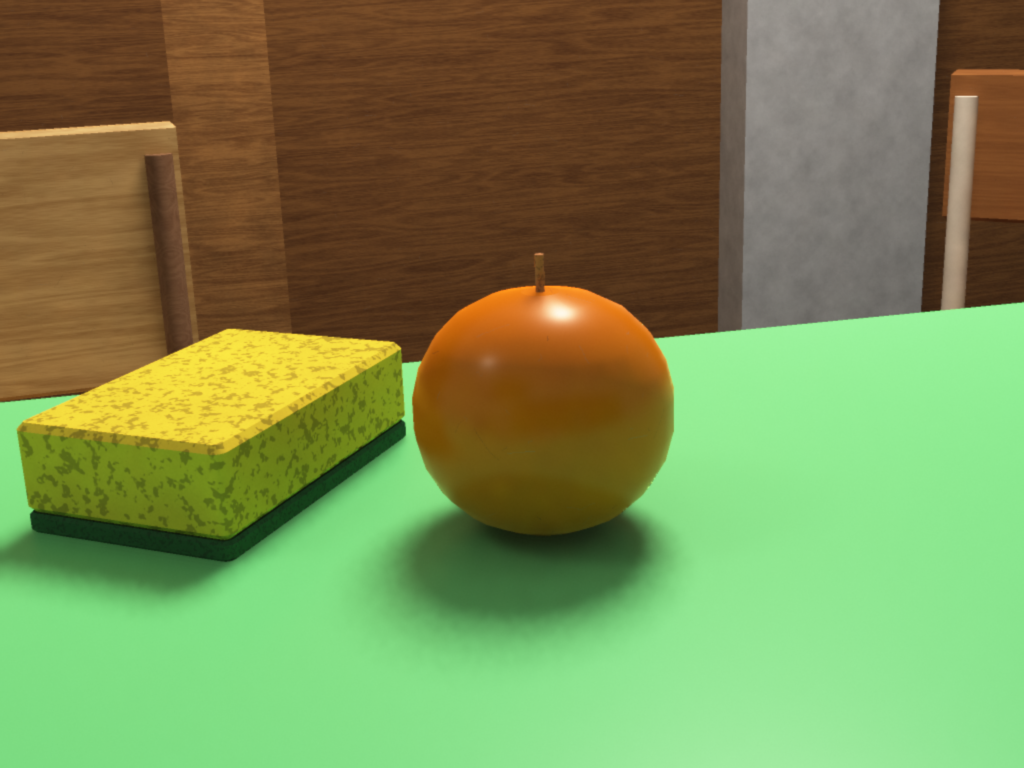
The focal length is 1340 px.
- What's the z-distance of the spot at pixel (324, 330) from the camera?
- Its depth is about 2.577m.
- which is nearer, the spot at pixel (170, 346) or the sponge near (213, 442)
- That's the sponge near (213, 442).
- Depth estimate for the spot at pixel (129, 156), please.
- It's 1.346m away.
- Depth of the spot at pixel (754, 512) from the viewer?
- Roughly 0.379m from the viewpoint.
- Could you estimate how far the spot at pixel (683, 659) is from the camera?
- Around 0.301m.
- For my depth test, please say which of the spot at pixel (97, 672) and the spot at pixel (45, 415) is the farther object.
- The spot at pixel (45, 415) is more distant.
